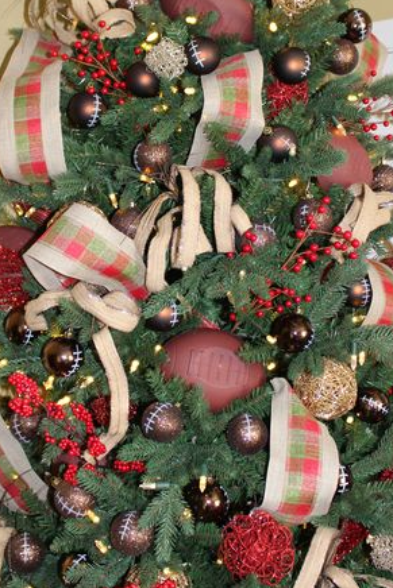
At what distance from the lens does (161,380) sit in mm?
945

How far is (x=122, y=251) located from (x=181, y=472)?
297 millimetres

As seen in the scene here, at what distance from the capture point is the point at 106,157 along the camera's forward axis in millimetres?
1087

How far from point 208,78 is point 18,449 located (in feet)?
2.02

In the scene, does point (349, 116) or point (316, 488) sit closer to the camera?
point (316, 488)

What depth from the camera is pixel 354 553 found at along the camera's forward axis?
111 centimetres

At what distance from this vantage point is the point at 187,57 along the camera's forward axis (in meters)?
1.02

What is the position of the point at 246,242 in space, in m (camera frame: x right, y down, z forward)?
(0.07, -0.07, 0.97)

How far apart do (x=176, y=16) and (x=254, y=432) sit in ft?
2.02

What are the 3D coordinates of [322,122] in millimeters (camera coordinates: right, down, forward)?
(195, -267, 1121)

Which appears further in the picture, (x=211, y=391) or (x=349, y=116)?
(x=349, y=116)

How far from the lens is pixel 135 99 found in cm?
108

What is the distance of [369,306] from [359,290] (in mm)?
31

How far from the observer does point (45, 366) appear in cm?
104

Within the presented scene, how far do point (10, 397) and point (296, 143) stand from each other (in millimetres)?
611

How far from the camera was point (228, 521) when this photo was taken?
3.32 feet

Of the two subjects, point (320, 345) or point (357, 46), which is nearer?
point (320, 345)

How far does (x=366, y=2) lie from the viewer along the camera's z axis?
1729 millimetres

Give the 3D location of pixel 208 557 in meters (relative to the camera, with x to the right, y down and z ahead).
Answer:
(0.02, 0.36, 1.04)

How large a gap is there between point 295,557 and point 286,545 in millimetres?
86

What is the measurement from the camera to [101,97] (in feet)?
3.71
